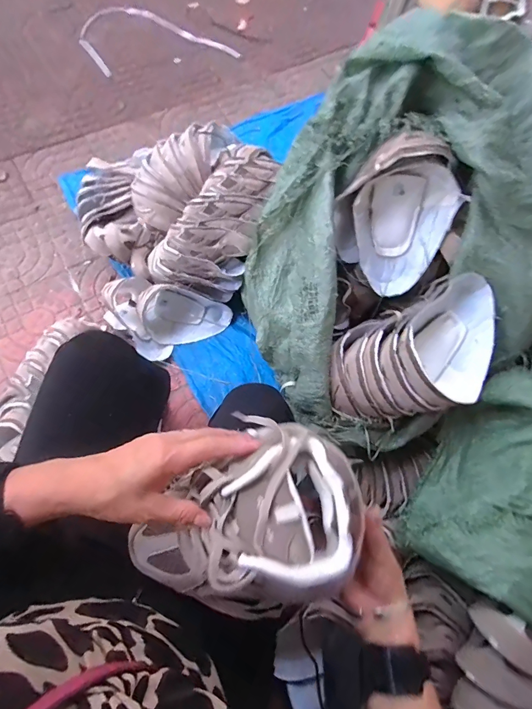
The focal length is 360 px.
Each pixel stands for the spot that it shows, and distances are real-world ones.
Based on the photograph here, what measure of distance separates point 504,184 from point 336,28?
5.567 ft

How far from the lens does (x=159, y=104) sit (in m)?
1.381

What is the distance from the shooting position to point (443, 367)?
65.5 centimetres

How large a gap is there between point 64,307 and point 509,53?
1132 mm

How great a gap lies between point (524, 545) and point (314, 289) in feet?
1.655

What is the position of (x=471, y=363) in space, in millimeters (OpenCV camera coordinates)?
(368, 16, 637)

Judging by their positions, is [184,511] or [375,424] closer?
[184,511]

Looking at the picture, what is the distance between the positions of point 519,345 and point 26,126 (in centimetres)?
163.1

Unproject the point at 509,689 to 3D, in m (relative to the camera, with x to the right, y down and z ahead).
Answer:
(0.319, 0.438, 0.466)

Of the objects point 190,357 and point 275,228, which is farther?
point 190,357

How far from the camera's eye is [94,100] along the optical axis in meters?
1.326

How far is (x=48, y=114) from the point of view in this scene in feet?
4.177

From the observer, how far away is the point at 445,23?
0.538 meters

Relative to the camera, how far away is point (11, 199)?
3.780 ft

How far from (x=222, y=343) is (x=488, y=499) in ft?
2.325

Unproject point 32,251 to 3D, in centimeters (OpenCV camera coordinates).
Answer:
(-71.9, -31.5, 109.7)

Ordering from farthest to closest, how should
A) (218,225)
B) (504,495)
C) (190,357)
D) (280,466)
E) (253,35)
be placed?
1. (253,35)
2. (190,357)
3. (218,225)
4. (504,495)
5. (280,466)

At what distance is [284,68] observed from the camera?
1470 millimetres

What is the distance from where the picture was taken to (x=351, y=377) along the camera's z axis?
648 millimetres

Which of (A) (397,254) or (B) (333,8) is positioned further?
(B) (333,8)

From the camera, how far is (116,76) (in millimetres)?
1381

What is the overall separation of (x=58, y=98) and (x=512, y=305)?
1.605 m

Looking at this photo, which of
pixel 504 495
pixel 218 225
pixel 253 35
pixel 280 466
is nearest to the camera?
pixel 280 466
